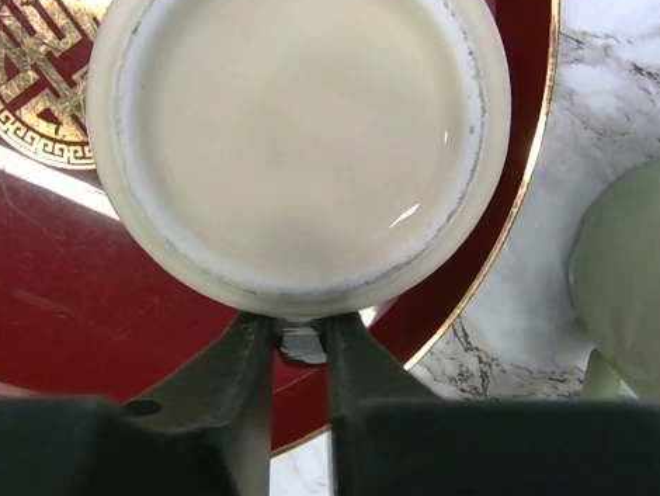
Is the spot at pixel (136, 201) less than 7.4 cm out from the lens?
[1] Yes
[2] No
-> 2
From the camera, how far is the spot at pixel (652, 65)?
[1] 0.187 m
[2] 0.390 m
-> 1
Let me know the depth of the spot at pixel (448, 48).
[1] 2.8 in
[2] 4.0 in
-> 2
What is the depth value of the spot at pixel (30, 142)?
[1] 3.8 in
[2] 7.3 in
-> 2
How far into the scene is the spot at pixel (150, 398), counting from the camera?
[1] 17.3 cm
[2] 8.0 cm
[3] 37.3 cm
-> 2
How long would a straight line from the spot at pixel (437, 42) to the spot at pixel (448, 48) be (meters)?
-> 0.002 m
